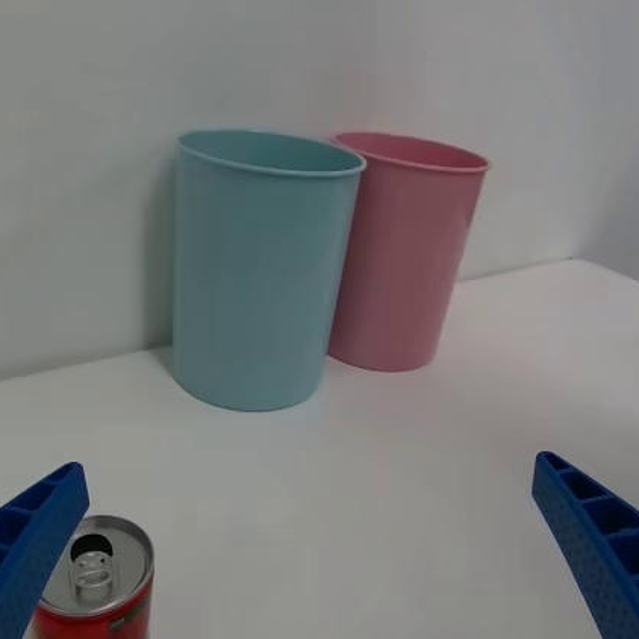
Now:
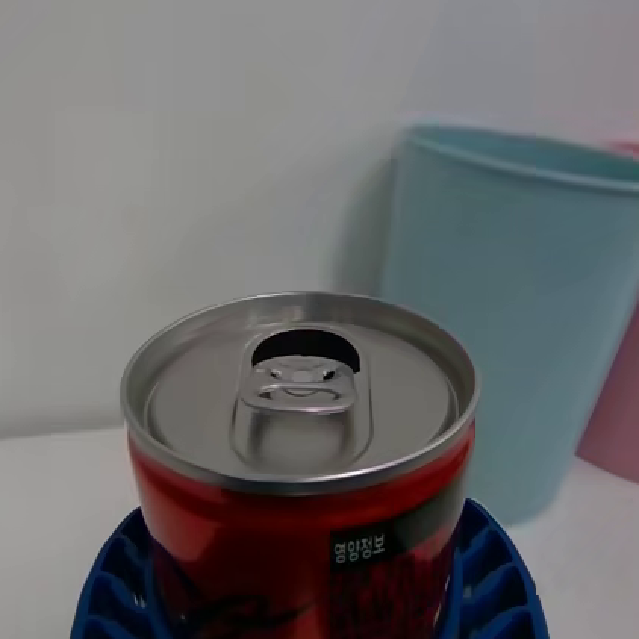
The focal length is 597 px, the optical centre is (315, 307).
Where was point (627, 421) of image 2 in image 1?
[357, 329]
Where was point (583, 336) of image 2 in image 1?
[304, 272]
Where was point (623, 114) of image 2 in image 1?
[337, 113]
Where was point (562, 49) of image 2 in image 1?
[286, 71]
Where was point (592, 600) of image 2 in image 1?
[329, 438]
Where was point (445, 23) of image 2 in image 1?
[197, 58]
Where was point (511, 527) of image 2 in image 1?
[281, 407]
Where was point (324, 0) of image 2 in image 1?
[102, 47]
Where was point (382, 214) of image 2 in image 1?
[168, 199]
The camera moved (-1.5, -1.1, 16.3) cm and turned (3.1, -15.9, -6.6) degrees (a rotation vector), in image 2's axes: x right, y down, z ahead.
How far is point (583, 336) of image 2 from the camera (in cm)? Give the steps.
Match in image 1: (304, 272)
Lens distortion: small
With the camera's turn undone = (304, 272) rotated by (-3.1, 15.9, 6.6) degrees = (475, 313)
Shift in x = 475 − 583 = -108 px
Pixels from centre = 475 − 315 = 160 px
Depth = (focal length × move right − pixels from centre × move ahead) / shift = (597 × (-1.5) − 160 × 16.3) / (-108) = (-895.5 − 2608) / (-108) = -3503.5 / (-108) = 32.4 cm
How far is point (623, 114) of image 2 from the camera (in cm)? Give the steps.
Match in image 1: (337, 113)
Lens distortion: small
With the camera's turn undone = (337, 113) rotated by (-3.1, 15.9, 6.6) degrees = (529, 152)
Shift in x = 529 − 623 = -94 px
Pixels from centre = 529 − 315 = 214 px
Depth = (focal length × move right − pixels from centre × move ahead) / shift = (597 × (-1.5) − 214 × 16.3) / (-94) = (-895.5 − 3488.2) / (-94) = -4383.7 / (-94) = 46.6 cm
